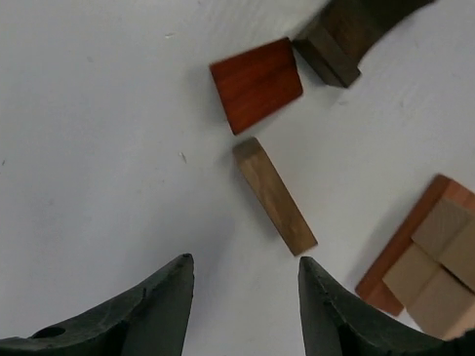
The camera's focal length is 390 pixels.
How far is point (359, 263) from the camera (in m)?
0.241
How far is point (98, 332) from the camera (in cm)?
7.5
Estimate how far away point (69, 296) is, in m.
0.222
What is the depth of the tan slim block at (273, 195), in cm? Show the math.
True span ~ 1.5 cm
Edge pixels: (260, 204), (286, 189)
Span in the image = sqrt((286 - 260)**2 + (204 - 189)**2) = 30 px
Distance = focal length * true span / span in the image = 390 * 1.5 / 30 = 19.5 cm
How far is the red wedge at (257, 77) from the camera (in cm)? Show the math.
True span ~ 2.8 cm
Edge pixels: (248, 51), (270, 113)
Span in the image = sqrt((270 - 248)**2 + (113 - 51)**2) = 66 px
Distance = focal length * true span / span in the image = 390 * 2.8 / 66 = 16.5 cm
